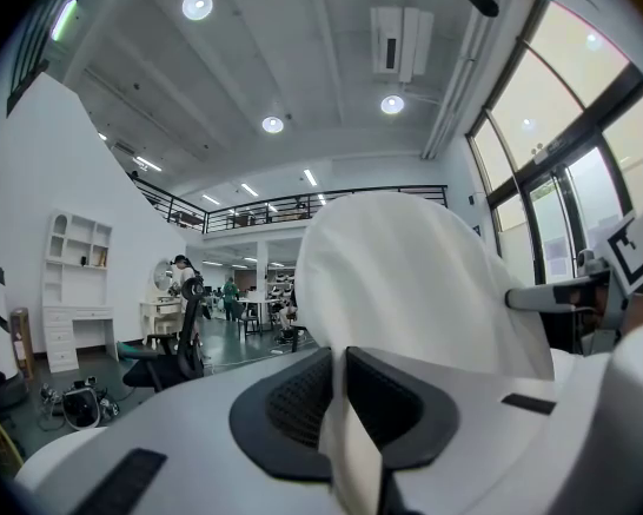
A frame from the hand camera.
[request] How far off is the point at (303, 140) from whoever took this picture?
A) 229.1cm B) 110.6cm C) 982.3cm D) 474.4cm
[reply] D
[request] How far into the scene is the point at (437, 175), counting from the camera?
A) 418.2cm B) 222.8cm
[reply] A
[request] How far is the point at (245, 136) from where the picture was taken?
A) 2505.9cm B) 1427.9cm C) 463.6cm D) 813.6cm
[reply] C
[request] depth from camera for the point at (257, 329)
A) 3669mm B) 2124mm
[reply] A
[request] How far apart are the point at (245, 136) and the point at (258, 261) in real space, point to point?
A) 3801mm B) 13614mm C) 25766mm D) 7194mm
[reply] A
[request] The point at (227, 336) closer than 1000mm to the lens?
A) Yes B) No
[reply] B
